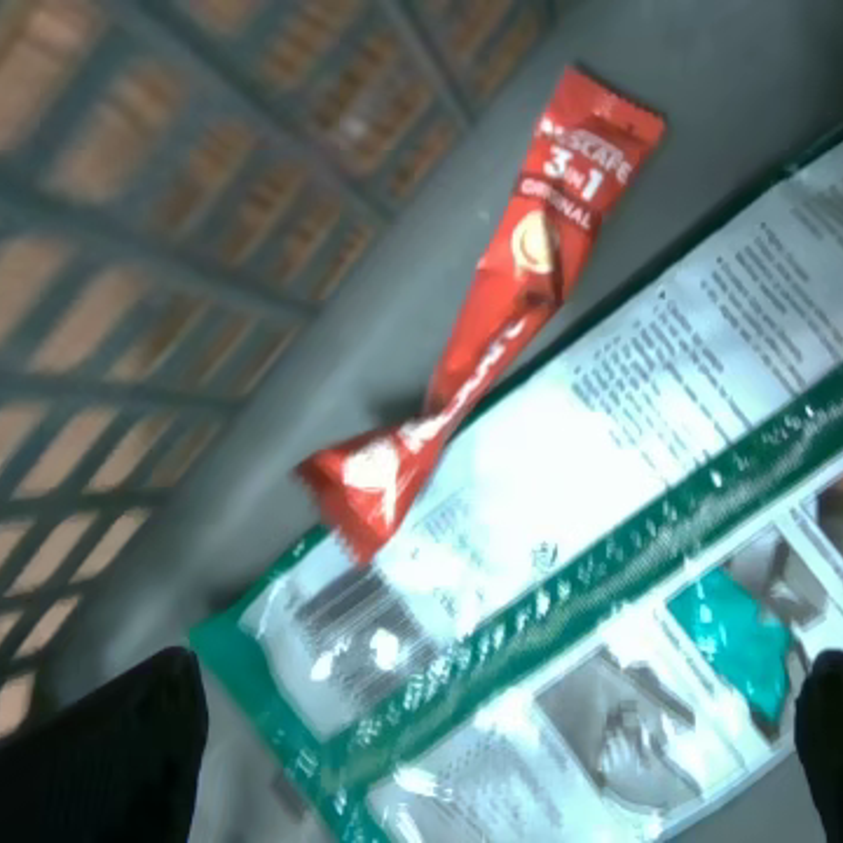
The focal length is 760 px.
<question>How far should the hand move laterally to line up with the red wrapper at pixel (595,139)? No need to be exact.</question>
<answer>Best guess: 1 in right.</answer>
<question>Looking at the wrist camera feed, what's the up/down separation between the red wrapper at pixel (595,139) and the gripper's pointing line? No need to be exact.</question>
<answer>Jog 2 in up.</answer>
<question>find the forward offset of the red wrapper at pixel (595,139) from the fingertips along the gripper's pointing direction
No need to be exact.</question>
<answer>About 6 in along the axis.</answer>
